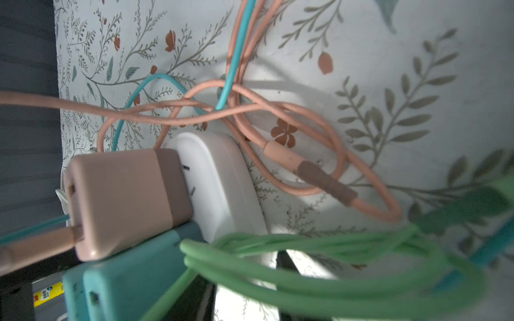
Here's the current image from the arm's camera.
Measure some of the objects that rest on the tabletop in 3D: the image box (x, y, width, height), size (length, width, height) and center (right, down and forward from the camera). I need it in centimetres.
white power strip: [163, 132, 104, 111]; [6.8, 3.4, 2.9]; [-2.1, 1.2, 11.1] cm

